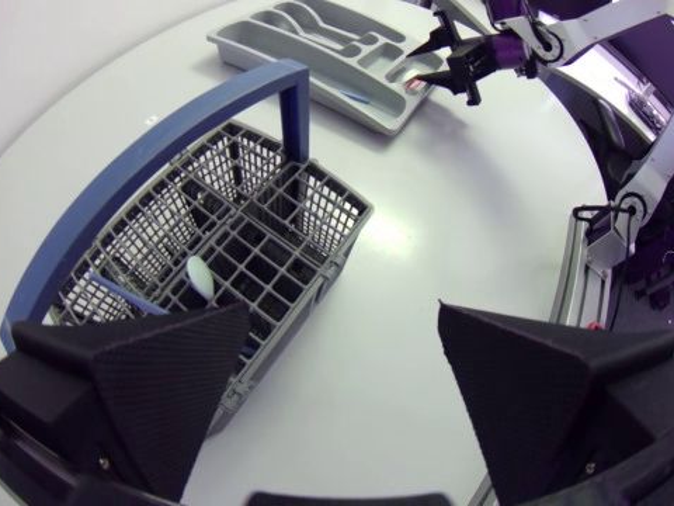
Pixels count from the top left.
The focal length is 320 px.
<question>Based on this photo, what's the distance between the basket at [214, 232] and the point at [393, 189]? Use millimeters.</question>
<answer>252</answer>
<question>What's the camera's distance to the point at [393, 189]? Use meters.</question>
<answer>0.388</answer>
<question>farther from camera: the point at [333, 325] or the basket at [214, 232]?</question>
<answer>point at [333, 325]</answer>
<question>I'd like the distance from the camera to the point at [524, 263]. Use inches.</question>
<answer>14.6</answer>
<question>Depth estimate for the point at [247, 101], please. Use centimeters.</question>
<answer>13.2</answer>
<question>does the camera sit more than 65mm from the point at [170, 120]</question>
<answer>yep</answer>
